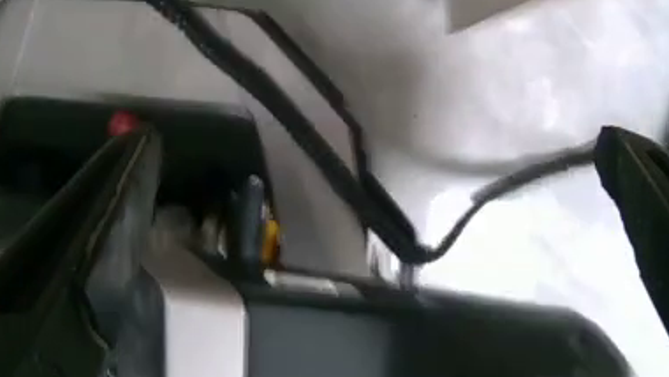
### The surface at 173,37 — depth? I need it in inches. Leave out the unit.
20.9

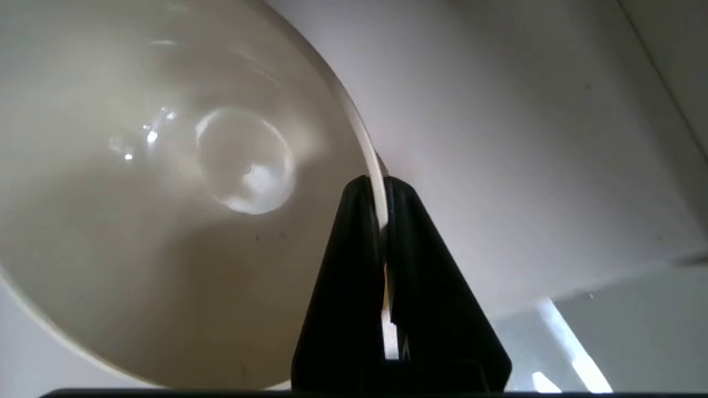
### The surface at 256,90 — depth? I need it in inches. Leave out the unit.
6.7

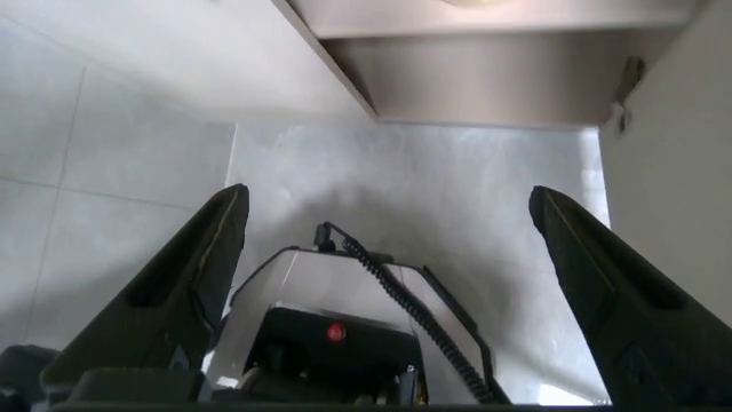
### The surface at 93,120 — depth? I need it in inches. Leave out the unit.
25.4

